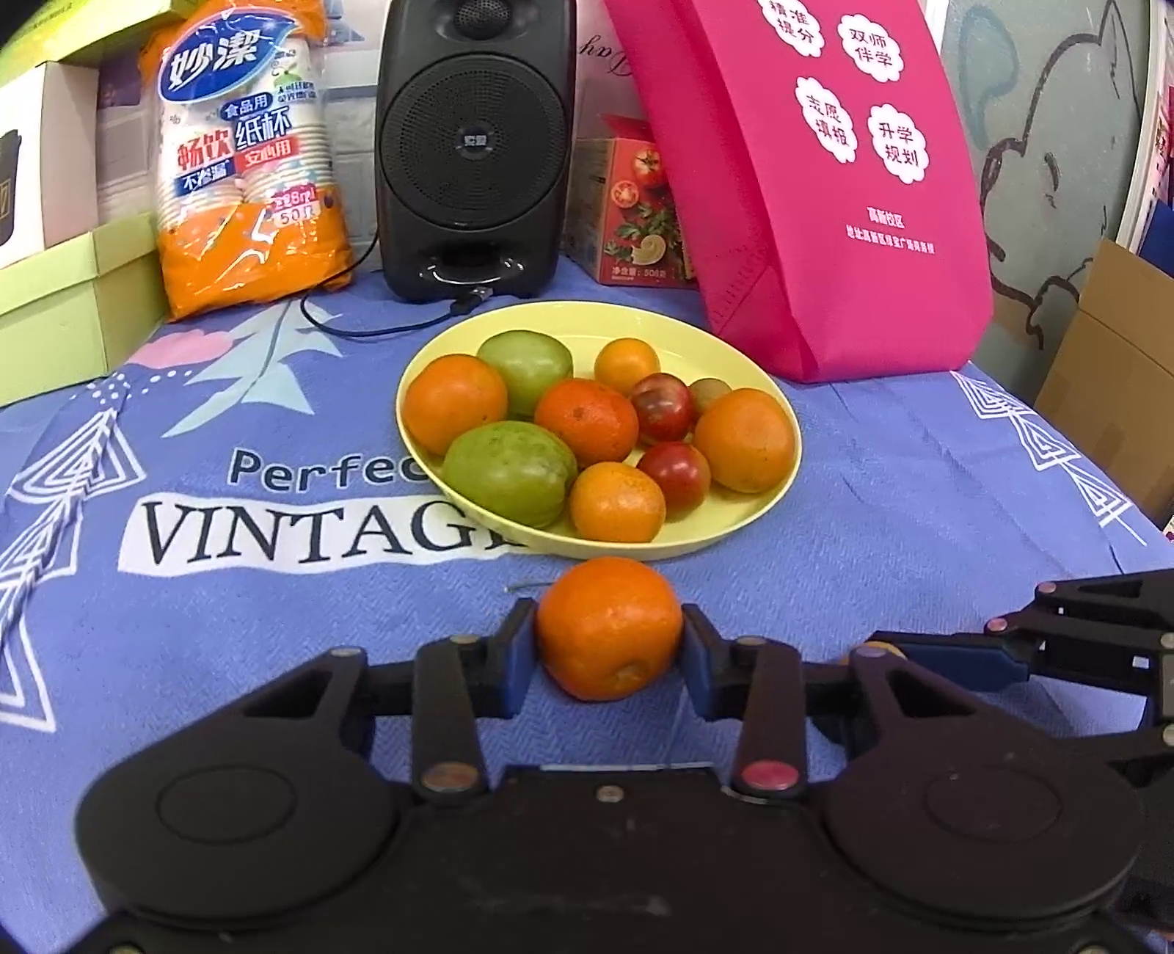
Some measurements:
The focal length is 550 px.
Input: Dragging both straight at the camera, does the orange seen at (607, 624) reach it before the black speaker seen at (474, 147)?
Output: yes
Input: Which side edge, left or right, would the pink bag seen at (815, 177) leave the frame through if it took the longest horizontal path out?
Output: left
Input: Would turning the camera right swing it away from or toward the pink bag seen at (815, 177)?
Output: toward
